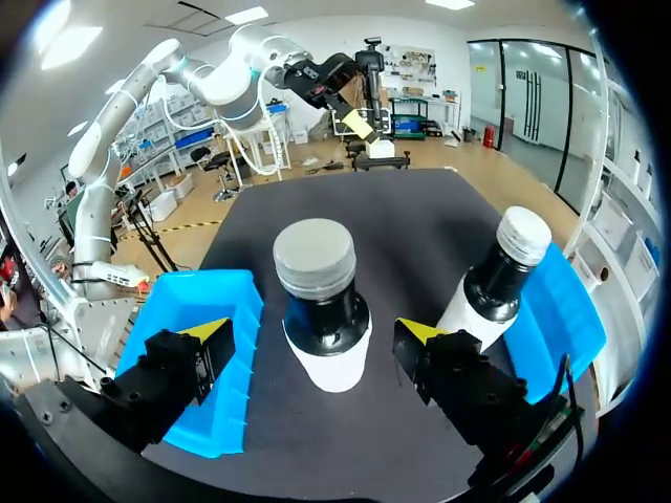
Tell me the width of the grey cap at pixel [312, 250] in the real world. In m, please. 0.036
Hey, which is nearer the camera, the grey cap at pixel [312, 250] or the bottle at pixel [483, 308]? grey cap
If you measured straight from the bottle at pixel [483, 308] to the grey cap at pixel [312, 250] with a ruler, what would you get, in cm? 13.4
